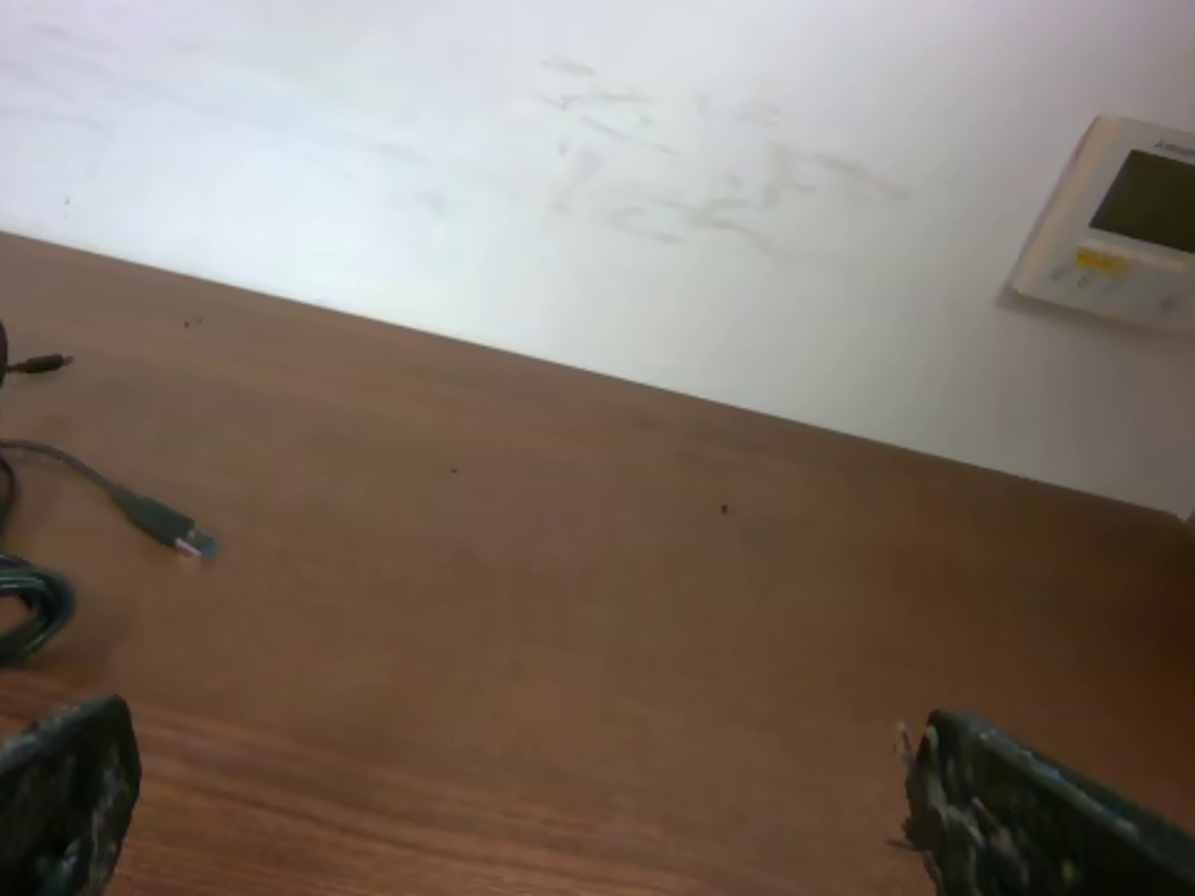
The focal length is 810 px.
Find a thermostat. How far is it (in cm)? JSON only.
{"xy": [1151, 220], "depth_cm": 54.4}
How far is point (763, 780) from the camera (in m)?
0.32
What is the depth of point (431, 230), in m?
0.59
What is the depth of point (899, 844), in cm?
30.8
